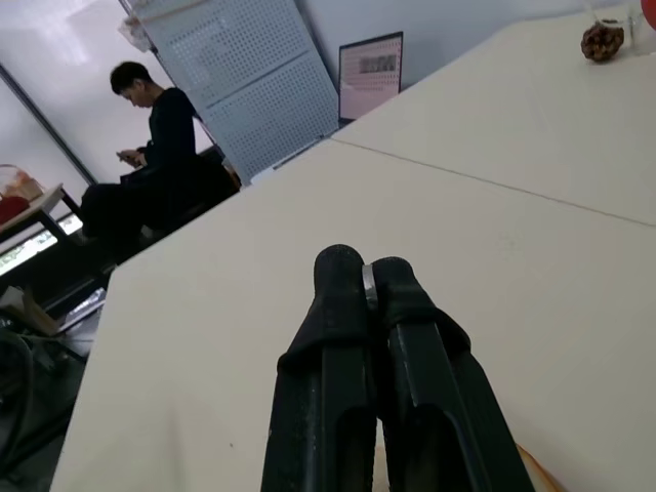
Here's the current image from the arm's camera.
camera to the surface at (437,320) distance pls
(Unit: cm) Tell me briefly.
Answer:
7.2 centimetres from the camera.
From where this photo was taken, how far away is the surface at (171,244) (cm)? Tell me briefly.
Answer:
Estimated at 59.7 centimetres.
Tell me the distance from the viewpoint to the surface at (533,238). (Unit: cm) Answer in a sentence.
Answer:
It's about 26.2 centimetres away.
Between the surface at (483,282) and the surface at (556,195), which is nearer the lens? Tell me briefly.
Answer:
The surface at (483,282), by the look of it.
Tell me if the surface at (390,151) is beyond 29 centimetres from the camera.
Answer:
yes
